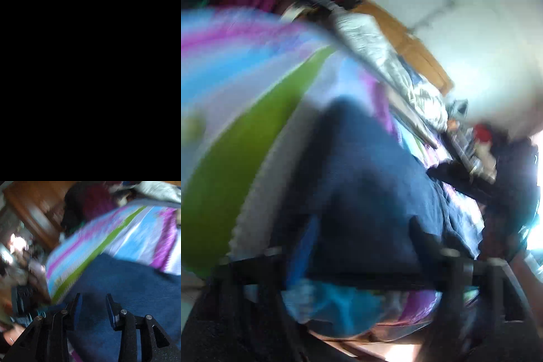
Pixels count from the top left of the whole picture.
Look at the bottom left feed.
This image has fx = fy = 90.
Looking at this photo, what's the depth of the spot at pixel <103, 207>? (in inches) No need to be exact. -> It's roughly 33 in from the lens.
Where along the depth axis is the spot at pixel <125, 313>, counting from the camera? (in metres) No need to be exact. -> Approximately 0.07 m.
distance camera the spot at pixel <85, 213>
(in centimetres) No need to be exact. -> Around 83 cm.
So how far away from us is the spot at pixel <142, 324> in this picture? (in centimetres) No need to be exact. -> Approximately 6 cm.
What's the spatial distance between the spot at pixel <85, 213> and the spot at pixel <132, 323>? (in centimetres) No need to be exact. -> Estimated: 106 cm.
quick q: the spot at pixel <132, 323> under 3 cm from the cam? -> No
